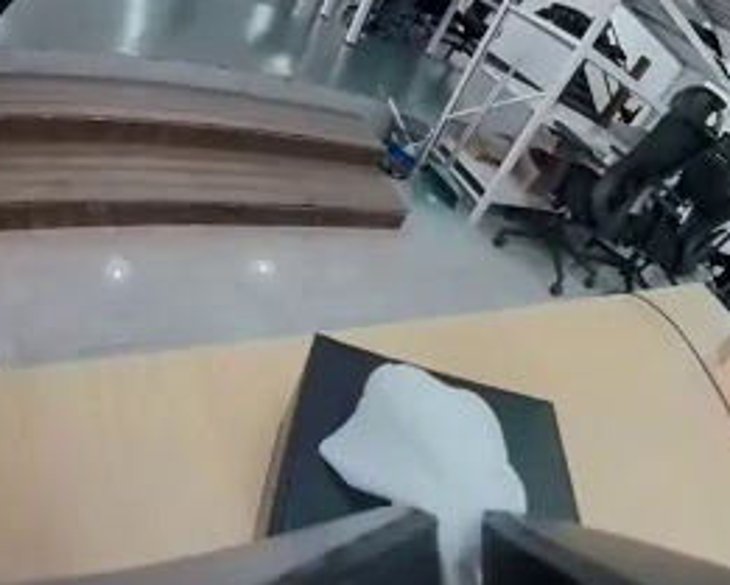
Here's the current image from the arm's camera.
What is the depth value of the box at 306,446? 12.3 cm
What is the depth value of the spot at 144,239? 130.3 cm
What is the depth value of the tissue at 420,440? 11.9 cm
